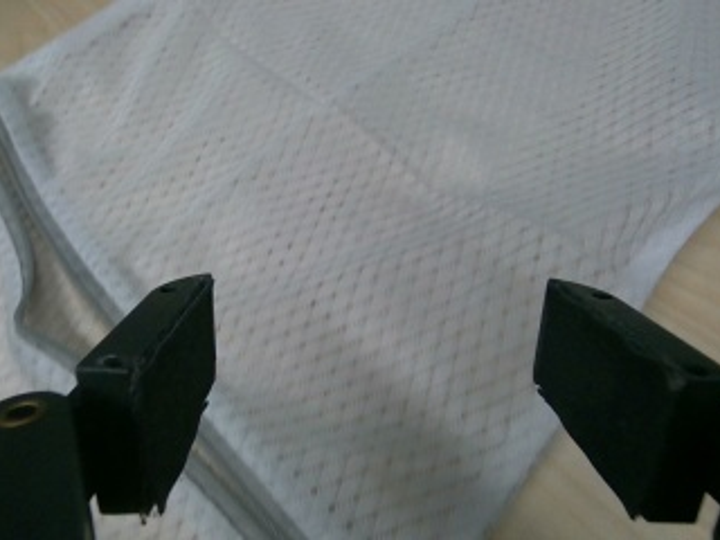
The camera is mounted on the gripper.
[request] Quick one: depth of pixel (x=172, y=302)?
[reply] 8.4 centimetres
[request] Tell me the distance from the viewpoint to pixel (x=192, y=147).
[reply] 20.6 centimetres
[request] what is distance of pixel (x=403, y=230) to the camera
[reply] 18.3 centimetres
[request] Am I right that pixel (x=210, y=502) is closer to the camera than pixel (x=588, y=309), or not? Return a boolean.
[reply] False
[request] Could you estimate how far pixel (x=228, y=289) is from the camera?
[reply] 17.5 centimetres
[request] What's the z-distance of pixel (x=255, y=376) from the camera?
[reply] 15.7 centimetres
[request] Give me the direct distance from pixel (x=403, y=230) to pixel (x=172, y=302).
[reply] 11.3 centimetres
